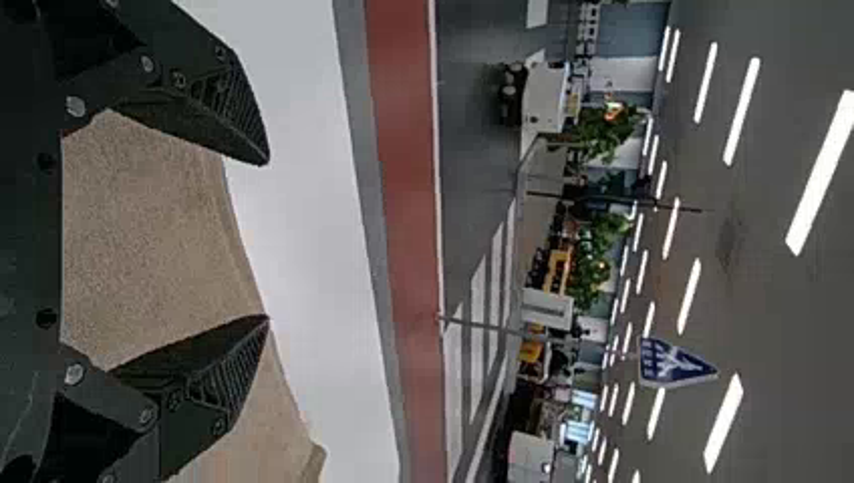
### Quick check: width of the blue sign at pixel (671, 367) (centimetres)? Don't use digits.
Forty-five centimetres

